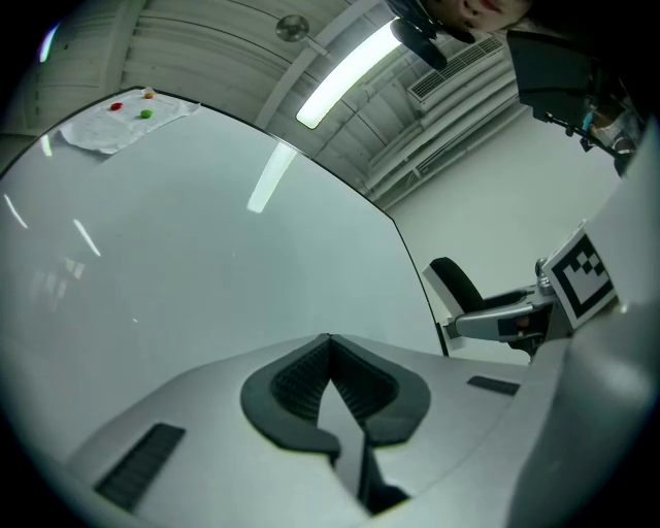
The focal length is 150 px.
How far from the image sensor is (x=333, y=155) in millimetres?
1528

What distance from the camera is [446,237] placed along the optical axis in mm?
1303

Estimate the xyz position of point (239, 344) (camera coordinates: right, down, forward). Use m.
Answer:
(-0.088, 0.082, 0.131)

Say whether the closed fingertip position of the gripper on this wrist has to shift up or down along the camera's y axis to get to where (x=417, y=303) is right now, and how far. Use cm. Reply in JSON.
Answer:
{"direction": "down", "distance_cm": 9.6}

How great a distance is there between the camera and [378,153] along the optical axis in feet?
5.02

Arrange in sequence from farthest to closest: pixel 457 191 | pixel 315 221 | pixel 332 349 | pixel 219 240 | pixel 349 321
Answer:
pixel 457 191
pixel 315 221
pixel 349 321
pixel 219 240
pixel 332 349

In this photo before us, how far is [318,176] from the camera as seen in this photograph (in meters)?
0.43

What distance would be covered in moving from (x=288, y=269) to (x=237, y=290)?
7.6cm

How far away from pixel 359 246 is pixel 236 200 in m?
0.29

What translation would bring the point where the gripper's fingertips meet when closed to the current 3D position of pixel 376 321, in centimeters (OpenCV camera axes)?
(9.1, 6.8, 19.1)

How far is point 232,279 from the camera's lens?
0.16 meters

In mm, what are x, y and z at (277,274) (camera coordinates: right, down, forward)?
(-67, 17, 200)

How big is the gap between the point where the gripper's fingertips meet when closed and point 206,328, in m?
0.12

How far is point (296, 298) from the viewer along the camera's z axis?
0.662 feet

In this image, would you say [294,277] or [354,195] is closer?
[294,277]

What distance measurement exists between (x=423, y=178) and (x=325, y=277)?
6.227 feet

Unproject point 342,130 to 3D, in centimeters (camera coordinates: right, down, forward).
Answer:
(14.1, -132.7, 128.8)

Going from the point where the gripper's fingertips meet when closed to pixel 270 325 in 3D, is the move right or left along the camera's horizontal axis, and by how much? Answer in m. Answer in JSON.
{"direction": "left", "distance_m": 0.073}

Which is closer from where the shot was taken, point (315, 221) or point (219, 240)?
point (219, 240)

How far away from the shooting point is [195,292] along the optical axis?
0.407 feet

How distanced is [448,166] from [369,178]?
38.67 inches

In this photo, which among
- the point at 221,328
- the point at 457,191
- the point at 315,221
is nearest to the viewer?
the point at 221,328

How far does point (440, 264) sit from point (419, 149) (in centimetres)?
178.1

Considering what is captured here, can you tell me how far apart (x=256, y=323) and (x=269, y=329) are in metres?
0.02

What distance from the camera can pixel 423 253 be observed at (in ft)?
4.76

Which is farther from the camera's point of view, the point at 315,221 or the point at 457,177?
the point at 457,177

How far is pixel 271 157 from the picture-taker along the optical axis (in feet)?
1.06
